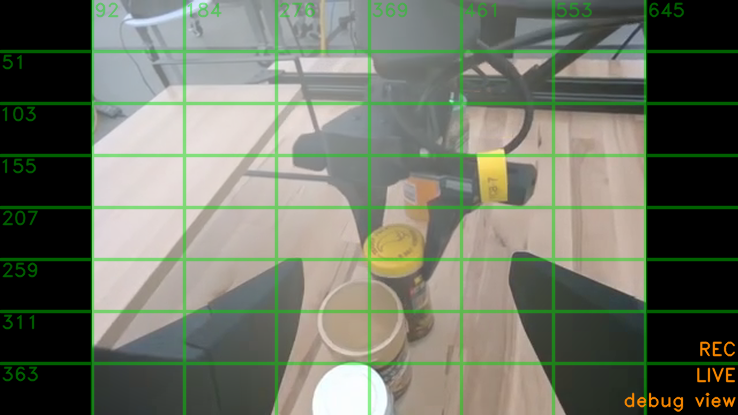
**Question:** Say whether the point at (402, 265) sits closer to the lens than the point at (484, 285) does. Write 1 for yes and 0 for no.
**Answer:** 1

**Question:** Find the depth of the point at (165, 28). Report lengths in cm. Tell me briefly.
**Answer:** Looks like 323.5 centimetres.

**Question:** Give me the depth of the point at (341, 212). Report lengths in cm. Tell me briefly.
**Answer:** Approximately 48.7 centimetres.

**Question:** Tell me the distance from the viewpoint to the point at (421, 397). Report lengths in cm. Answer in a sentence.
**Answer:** It's 31.1 centimetres away.

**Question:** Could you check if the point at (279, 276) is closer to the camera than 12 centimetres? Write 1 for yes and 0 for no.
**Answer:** 1

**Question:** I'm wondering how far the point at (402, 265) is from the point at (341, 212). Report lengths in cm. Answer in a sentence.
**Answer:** It's about 22.5 centimetres.

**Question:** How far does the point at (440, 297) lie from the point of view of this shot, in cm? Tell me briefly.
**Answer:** Approximately 37.7 centimetres.

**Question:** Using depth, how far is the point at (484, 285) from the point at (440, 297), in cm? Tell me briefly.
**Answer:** Around 4.8 centimetres.

